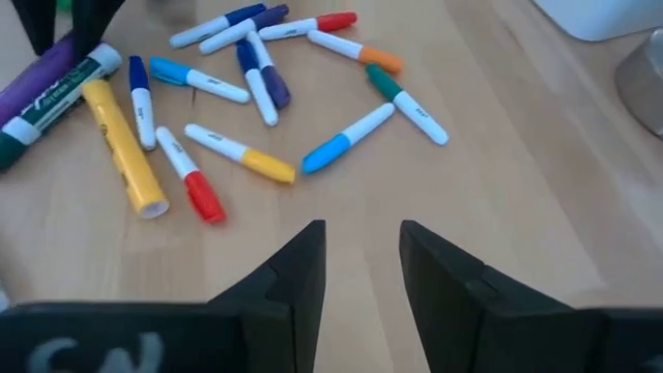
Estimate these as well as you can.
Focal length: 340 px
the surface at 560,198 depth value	0.230 meters
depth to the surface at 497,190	0.231 meters
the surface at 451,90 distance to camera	0.273 meters
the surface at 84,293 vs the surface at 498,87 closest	the surface at 84,293
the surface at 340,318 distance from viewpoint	0.186 meters
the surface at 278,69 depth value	0.274 meters
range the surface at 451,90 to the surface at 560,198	0.113 meters
